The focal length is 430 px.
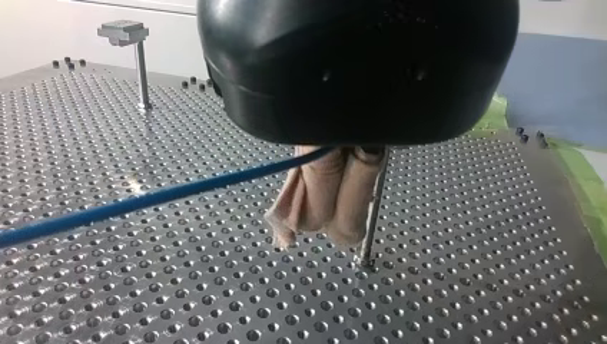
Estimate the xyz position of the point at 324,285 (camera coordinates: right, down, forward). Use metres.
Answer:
(0.012, 0.075, 0.327)

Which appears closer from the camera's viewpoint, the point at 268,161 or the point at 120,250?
the point at 120,250

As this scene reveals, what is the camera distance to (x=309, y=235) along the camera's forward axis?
381 mm

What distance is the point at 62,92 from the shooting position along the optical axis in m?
0.639

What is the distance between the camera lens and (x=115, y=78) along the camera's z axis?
71.8 cm

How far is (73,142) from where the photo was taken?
19.66 inches

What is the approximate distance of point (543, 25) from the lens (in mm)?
1159

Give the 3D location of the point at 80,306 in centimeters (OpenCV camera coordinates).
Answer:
(-15.1, 8.0, 29.0)

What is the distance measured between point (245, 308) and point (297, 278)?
0.161ft

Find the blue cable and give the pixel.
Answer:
(143, 202)

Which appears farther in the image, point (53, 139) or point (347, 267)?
point (53, 139)

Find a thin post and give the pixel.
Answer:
[372,208]

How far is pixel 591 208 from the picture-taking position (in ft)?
1.544

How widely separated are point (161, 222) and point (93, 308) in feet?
0.332

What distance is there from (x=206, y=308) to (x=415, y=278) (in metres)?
0.161

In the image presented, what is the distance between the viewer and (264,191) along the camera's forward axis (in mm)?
441

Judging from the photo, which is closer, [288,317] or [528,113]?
[288,317]

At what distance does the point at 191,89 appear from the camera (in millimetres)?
703

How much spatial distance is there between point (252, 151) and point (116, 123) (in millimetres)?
184
